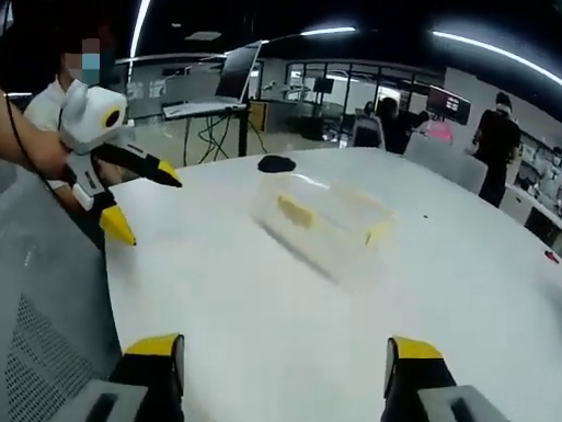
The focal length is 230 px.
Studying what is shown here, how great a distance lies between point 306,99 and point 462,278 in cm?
533.8

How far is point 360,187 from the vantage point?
22.16 inches

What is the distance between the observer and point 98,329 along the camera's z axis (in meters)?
0.163

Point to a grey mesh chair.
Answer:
(12, 318)

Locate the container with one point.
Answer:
(324,219)

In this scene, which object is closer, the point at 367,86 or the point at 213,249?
the point at 213,249

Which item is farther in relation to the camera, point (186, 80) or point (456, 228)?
point (186, 80)

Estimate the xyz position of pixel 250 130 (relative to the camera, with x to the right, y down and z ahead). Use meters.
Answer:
(-0.649, -1.711, 4.683)

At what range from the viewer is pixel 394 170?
78.8cm

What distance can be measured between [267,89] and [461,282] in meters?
5.645

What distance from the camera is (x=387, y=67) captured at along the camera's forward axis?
423.9cm

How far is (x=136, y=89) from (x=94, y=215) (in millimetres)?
5761

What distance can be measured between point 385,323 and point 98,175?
362 millimetres

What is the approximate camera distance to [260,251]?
31.0cm

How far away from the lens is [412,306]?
9.38 inches

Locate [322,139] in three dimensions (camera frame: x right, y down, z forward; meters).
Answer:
(0.890, -1.539, 4.746)

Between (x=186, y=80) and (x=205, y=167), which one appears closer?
(x=205, y=167)

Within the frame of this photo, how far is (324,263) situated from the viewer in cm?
30.0

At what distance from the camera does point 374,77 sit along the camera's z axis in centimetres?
447.8
